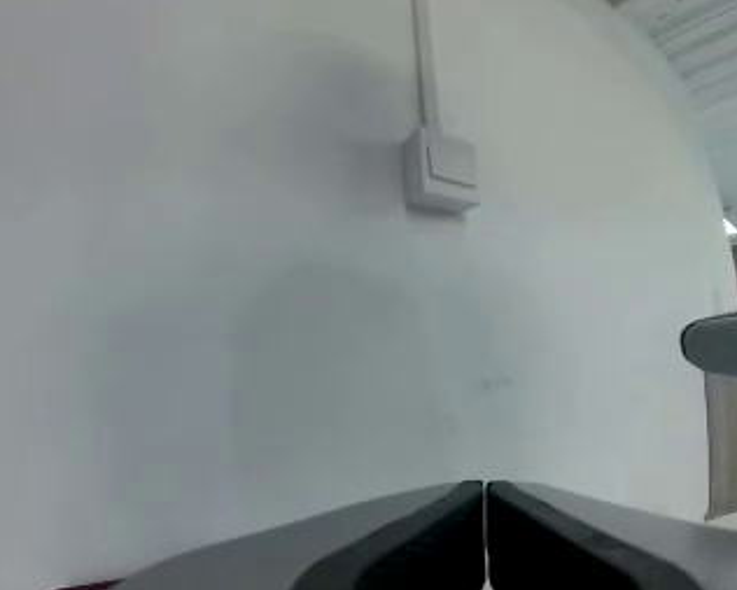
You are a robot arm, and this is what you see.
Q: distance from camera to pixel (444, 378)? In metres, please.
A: 0.381
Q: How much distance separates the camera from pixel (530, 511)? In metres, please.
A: 0.076
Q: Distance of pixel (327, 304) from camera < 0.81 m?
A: yep
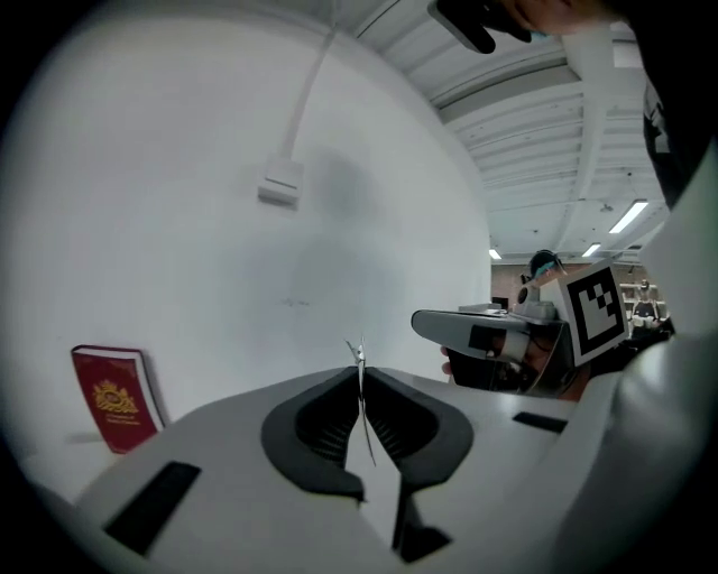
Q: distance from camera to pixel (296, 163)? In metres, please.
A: 0.338
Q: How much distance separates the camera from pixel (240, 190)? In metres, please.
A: 0.276
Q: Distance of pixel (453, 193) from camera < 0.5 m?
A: nope
